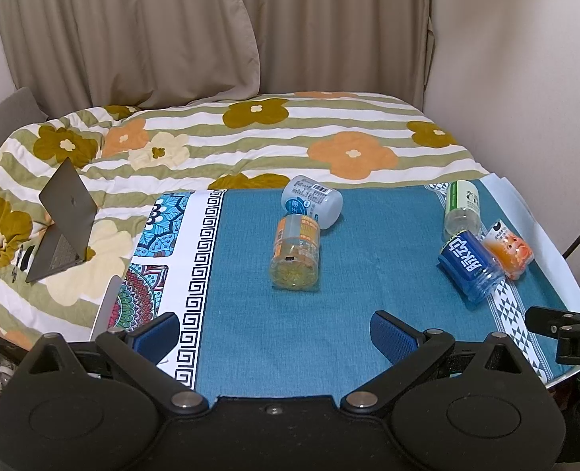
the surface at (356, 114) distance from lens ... 1.110 m
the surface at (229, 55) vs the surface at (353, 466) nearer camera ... the surface at (353, 466)
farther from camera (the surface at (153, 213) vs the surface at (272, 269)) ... the surface at (153, 213)
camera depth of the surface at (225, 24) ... 1.033 m
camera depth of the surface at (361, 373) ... 0.293 m
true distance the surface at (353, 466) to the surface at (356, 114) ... 1.220 m
